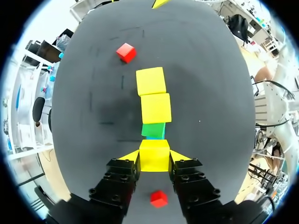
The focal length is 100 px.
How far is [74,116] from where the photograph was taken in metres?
0.197

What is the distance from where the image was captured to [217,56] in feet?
0.627

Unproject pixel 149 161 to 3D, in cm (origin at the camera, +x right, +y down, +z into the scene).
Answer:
(-0.5, 4.9, 9.3)

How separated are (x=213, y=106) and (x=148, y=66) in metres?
0.169

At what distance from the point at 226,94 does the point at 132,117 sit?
22.2 cm

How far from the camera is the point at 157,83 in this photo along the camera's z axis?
0.103 m

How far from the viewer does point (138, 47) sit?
0.198 meters

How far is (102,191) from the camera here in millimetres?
45

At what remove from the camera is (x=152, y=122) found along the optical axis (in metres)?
0.103

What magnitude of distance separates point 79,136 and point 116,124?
0.400 ft

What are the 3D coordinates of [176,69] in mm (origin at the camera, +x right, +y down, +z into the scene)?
(48, -97, 193)

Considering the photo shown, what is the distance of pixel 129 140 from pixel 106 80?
145 millimetres

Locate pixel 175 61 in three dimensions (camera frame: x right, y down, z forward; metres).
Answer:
(0.048, -0.118, 0.194)

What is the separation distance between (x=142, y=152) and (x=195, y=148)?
140mm

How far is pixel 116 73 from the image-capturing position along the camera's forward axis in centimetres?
19.7

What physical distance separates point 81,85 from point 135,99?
0.161 metres

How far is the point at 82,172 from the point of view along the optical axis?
7.51 inches

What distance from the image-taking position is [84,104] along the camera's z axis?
197 mm
